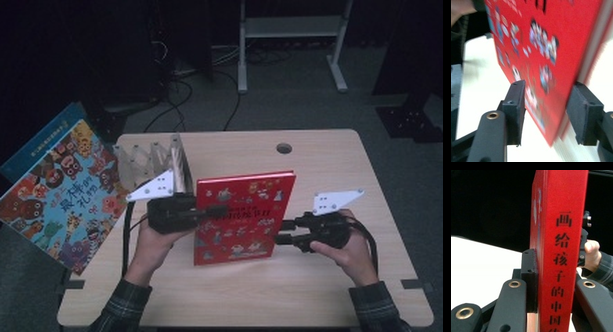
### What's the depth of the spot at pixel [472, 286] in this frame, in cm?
39.2 cm

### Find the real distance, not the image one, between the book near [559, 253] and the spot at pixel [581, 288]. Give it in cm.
2.5 cm

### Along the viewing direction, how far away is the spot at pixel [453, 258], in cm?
49.6 cm

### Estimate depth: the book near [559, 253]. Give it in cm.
5.5 cm

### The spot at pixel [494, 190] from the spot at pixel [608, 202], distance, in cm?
96.3 cm

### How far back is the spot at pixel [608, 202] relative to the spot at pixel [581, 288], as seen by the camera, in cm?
99.0 cm

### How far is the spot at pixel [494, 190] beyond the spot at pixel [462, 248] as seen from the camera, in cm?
79.1 cm

